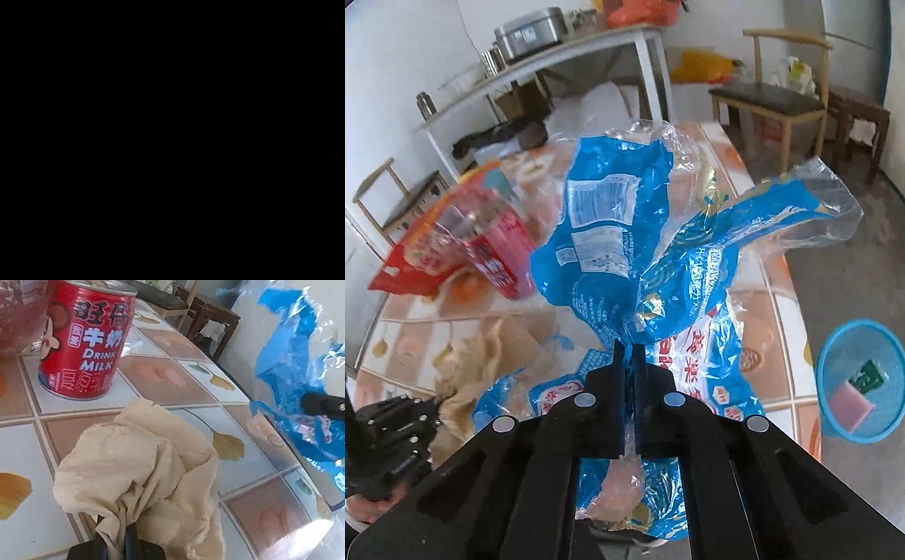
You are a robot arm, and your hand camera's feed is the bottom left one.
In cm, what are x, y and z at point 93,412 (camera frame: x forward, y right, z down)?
(19.1, -5.9, -0.6)

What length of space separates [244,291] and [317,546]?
188.3 cm

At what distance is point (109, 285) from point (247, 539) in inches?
8.04

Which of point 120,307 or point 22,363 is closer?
point 120,307

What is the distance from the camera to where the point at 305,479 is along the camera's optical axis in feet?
0.858

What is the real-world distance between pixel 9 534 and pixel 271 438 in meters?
0.277

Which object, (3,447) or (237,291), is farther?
(237,291)

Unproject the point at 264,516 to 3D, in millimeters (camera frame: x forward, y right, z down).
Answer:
(184, 74, 70)

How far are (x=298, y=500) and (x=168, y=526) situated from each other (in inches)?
6.53

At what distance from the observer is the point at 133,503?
0.347ft

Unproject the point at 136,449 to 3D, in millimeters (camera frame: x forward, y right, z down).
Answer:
(119, -17, 13)

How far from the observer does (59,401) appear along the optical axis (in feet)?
0.605

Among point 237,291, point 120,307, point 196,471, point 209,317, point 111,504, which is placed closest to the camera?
point 111,504

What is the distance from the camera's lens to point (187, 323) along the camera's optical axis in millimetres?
1421

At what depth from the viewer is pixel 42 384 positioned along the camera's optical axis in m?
0.189

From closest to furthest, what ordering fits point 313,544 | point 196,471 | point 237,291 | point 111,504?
point 111,504, point 196,471, point 313,544, point 237,291

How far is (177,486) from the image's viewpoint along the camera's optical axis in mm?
123

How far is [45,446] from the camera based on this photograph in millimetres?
146

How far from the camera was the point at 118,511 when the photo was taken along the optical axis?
102 mm

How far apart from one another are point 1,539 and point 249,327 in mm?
1832

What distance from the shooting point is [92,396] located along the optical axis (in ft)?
0.651

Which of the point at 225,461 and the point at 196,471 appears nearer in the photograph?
the point at 196,471

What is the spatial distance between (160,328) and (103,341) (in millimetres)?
288
